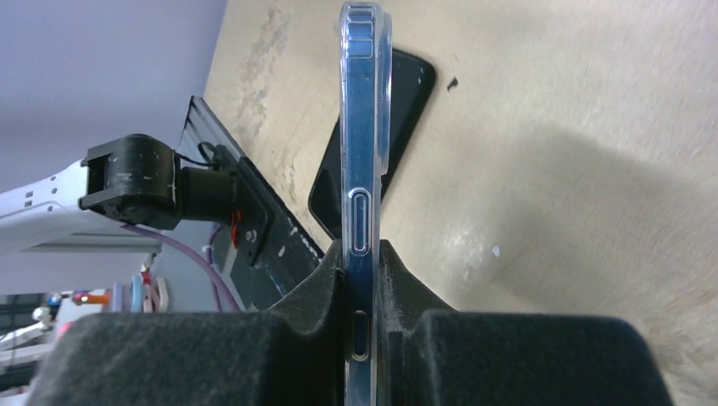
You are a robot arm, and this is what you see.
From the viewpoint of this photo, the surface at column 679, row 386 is 5.6 in away.
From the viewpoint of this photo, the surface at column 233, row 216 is 17.3 in away.
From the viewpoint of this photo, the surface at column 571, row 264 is 6.9 in away.
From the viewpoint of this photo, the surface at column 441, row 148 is 9.3 in away.
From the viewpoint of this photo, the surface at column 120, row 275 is 30.4 in away.
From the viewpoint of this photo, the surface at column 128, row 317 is 1.4 in away.
